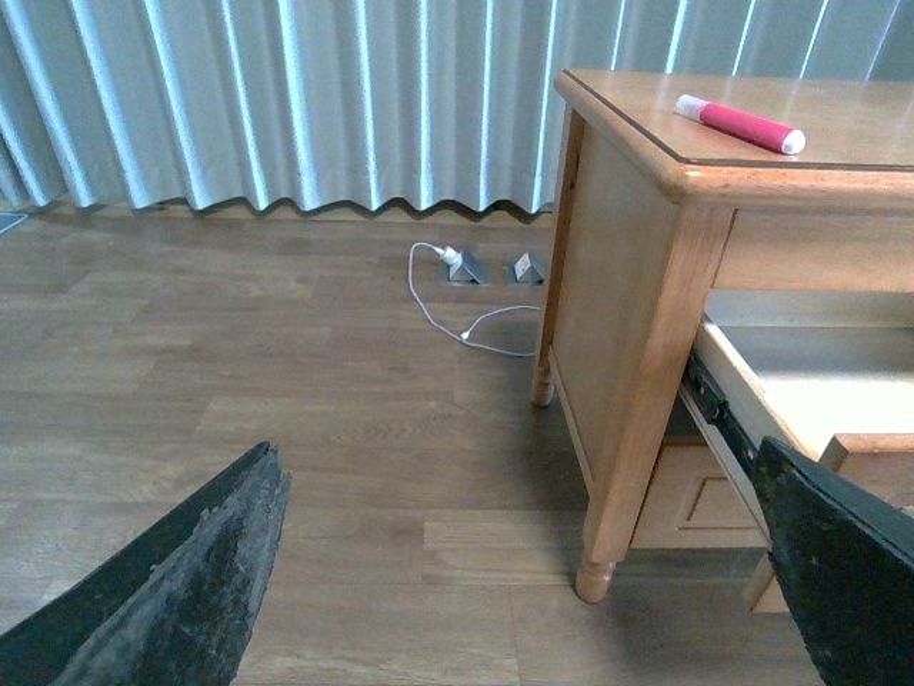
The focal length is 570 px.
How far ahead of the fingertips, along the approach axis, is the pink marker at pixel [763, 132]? 337 mm
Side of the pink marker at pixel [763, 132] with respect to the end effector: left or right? right
